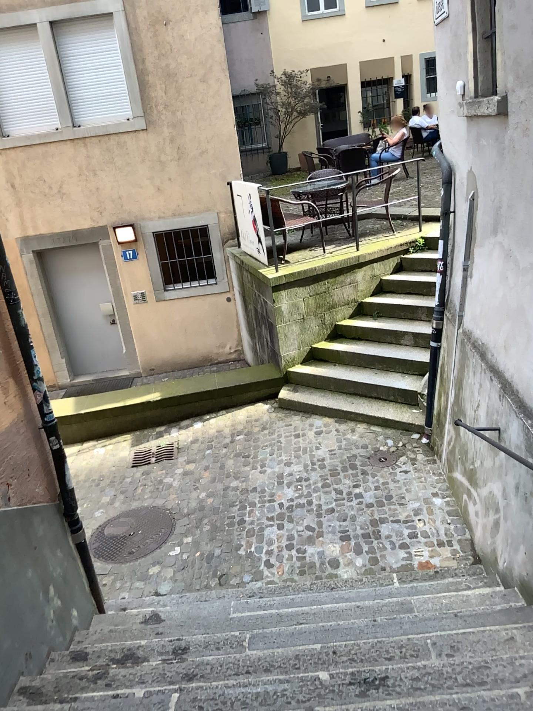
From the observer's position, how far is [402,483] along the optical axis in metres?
4.98

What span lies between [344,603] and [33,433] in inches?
79.0

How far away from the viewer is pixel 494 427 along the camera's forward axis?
3715 millimetres

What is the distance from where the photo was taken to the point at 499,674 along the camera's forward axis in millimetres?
2283

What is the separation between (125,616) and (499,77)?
388cm

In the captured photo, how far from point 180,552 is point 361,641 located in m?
2.18

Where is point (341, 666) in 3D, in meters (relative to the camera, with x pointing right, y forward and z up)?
(0.32, 2.48, -1.33)

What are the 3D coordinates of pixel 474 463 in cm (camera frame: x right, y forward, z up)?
(143, 404, -79)

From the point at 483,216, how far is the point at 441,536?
7.48ft

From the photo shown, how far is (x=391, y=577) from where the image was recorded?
388cm

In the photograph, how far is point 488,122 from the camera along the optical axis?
367cm

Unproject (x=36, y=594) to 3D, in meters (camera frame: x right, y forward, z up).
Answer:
(-1.19, 3.07, -1.28)

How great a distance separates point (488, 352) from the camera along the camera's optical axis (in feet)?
12.8

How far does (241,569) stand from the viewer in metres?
4.28

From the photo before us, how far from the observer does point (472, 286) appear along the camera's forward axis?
4230 mm

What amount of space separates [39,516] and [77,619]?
2.66 ft

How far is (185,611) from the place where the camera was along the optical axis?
11.9ft
